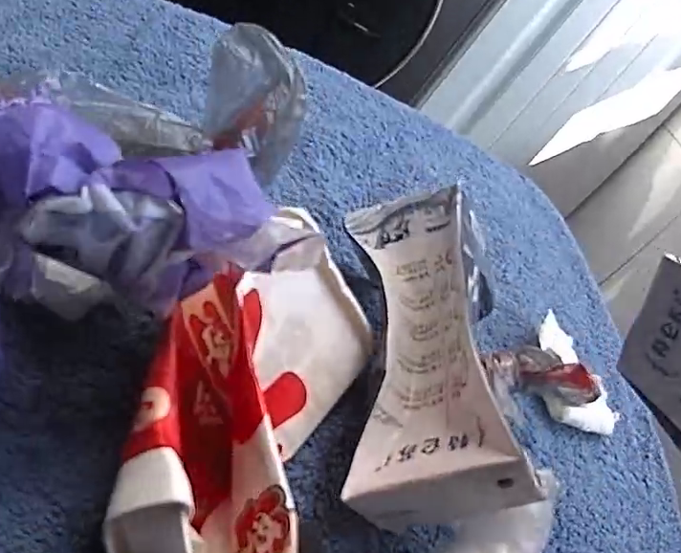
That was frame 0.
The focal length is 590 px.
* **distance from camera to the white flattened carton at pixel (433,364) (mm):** 164
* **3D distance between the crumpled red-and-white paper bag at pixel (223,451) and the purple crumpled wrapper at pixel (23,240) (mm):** 58
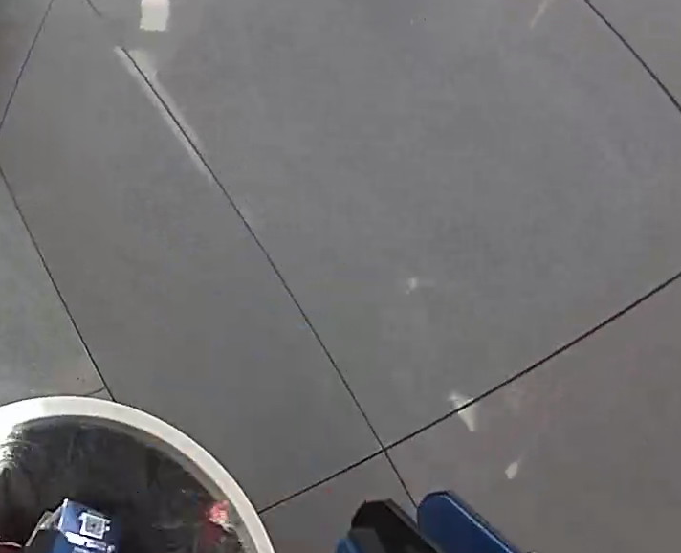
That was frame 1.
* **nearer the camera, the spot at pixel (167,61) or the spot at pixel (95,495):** spot at pixel (95,495)
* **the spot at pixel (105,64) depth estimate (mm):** 537
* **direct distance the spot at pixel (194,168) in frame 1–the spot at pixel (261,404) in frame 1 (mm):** 211
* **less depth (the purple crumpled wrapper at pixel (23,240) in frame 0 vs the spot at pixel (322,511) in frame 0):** purple crumpled wrapper at pixel (23,240) in frame 0
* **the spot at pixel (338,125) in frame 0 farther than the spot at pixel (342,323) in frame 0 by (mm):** 162
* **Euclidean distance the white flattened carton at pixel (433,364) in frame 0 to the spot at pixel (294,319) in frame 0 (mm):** 41
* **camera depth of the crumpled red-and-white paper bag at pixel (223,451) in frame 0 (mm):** 113
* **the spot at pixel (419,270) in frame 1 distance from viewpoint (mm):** 386
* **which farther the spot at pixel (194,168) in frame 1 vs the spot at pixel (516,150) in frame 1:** spot at pixel (194,168) in frame 1
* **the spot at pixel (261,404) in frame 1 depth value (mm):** 490
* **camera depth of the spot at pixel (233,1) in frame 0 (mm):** 713
